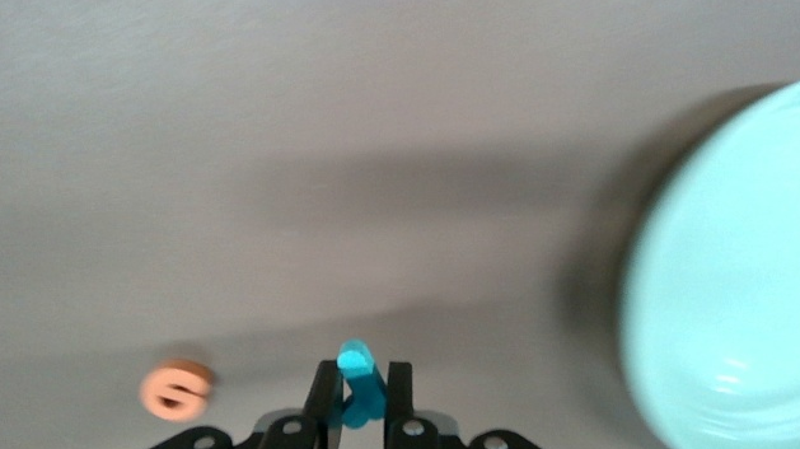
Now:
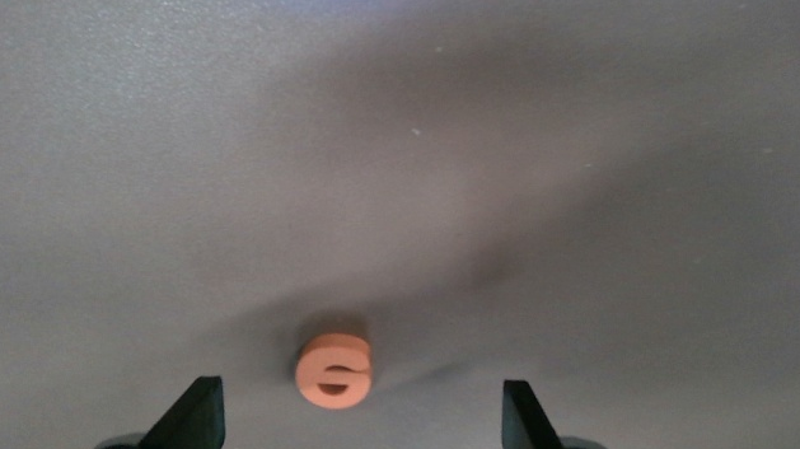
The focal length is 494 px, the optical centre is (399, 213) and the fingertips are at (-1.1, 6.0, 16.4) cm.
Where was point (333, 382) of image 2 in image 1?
[170, 397]
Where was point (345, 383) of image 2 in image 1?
[180, 400]
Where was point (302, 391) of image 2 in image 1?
[143, 399]
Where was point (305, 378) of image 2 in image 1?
[148, 389]
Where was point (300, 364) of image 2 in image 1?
[148, 377]
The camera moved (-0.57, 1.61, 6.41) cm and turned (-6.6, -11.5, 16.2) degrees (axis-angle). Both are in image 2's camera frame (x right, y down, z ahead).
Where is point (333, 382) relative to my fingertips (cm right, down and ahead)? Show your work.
Same point in image 1: (170, 397)
Lens distortion: small, but there's too little parallax to triangulate reliably
Estimated depth ≈ 16.4 cm
Right of the camera = (x - centre x) · depth / focal length = (333 - 399) · 16.4 / 494 = -2.2 cm
Down from the camera = (y - centre y) · depth / focal length = (382 - 213) · 16.4 / 494 = 5.6 cm
From the fingertips = (right, down, depth) - fingertips = (-2.2, 5.6, 16.4) - (-1.1, 6.0, 16.4) = (-1.1, -0.4, 0.0) cm
Between the fingers? yes
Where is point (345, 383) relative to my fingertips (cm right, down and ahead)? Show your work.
Same point in image 1: (180, 400)
Lens distortion: small, but there's too little parallax to triangulate reliably
Estimated depth ≈ 16.5 cm
Right of the camera = (x - centre x) · depth / focal length = (345 - 399) · 16.5 / 494 = -1.8 cm
Down from the camera = (y - centre y) · depth / focal length = (383 - 213) · 16.5 / 494 = 5.7 cm
From the fingertips = (right, down, depth) - fingertips = (-1.8, 5.7, 16.5) - (-1.1, 6.0, 16.4) = (-0.7, -0.3, 0.1) cm
Between the fingers? yes
